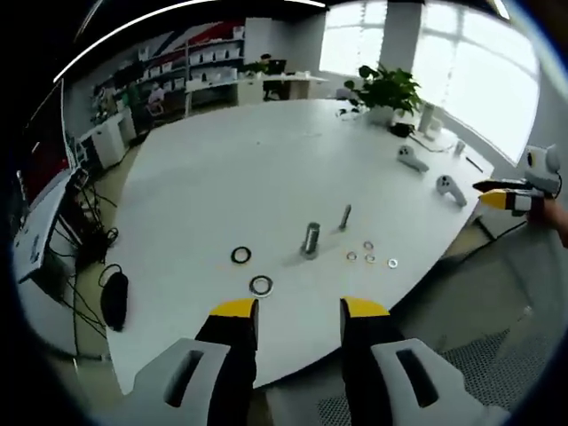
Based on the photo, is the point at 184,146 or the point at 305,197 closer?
the point at 305,197

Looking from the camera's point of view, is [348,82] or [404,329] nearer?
[404,329]

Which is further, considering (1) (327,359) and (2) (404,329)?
(2) (404,329)

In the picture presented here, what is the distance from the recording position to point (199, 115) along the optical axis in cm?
85.2

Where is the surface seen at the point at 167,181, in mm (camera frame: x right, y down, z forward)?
(-363, -100, 431)

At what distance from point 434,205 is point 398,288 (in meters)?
0.31

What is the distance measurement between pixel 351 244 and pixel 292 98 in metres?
3.79

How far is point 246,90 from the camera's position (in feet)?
7.81

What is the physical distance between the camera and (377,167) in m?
0.53

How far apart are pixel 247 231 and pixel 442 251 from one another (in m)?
0.42

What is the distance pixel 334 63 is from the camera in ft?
10.00

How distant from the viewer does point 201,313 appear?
0.23m

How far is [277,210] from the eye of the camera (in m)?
0.38

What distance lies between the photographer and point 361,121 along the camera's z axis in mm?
869

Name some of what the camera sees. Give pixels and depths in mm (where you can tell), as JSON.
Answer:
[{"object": "dark ring", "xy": [241, 256]}, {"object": "wide threaded stud", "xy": [310, 240], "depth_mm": 279}, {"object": "silvery washer", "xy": [261, 286], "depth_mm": 268}, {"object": "thinner bolt", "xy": [345, 216], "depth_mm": 322}, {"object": "white counter", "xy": [266, 169], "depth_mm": 476}, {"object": "potted plant", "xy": [387, 92], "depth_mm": 719}]

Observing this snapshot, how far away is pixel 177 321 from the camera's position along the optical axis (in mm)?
211

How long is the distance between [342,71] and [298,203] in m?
4.11

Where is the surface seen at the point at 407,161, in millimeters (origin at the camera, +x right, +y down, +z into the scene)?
(390, -197, 559)
